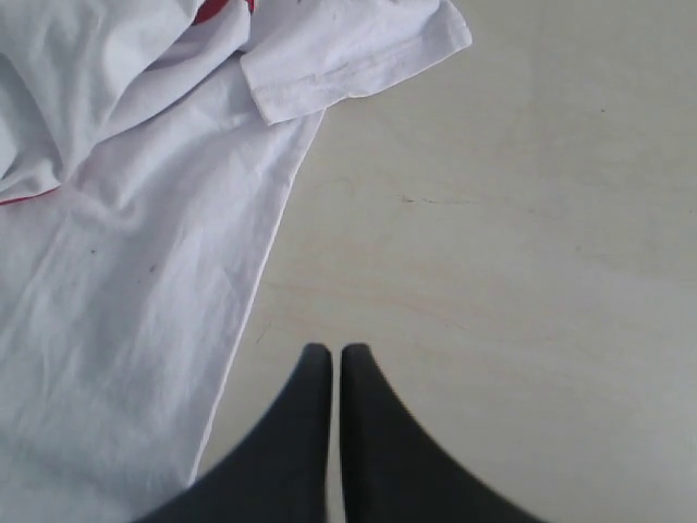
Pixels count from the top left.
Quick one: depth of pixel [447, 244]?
about 35.5 cm
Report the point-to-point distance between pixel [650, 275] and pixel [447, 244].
about 15.7 cm
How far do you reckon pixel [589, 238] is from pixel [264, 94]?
about 24.5 cm
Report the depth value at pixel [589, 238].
about 38.2 cm
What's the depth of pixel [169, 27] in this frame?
about 31.4 cm
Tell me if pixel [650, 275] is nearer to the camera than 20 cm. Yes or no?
no
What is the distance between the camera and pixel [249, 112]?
about 33.2 cm
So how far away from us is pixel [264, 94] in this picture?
about 32.9 cm
